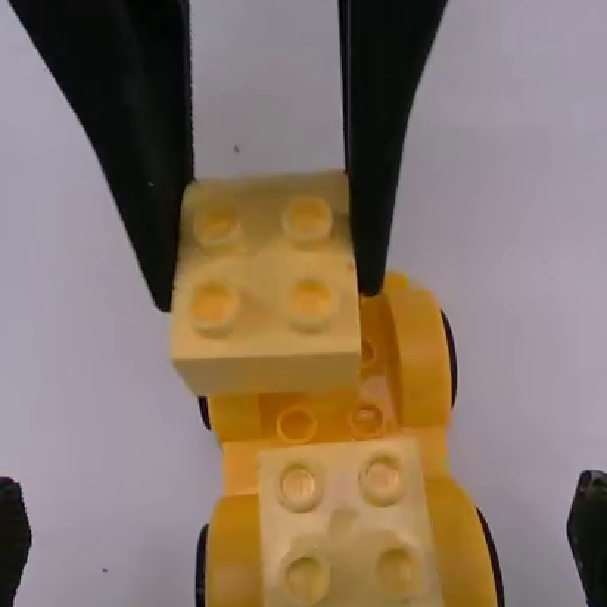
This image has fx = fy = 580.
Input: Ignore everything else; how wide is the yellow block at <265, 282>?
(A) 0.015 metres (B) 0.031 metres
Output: (B)
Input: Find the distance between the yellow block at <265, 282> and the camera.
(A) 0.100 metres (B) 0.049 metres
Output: (A)
